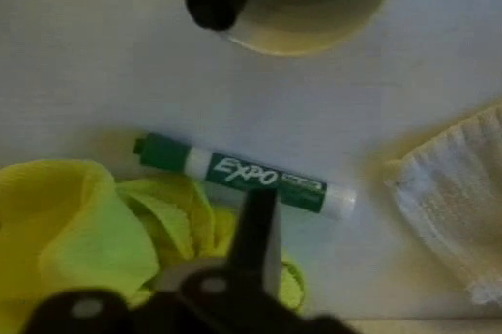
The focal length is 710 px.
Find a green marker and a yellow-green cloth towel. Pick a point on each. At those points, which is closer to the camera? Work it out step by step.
Green marker: pixel (164, 153), depth ~ 37.4 cm
Yellow-green cloth towel: pixel (78, 230), depth ~ 32.8 cm
Depths: 32.8 < 37.4
Closer to the camera: yellow-green cloth towel
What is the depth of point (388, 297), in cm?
42.7
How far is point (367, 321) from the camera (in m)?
0.432
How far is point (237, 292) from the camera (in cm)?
11.3
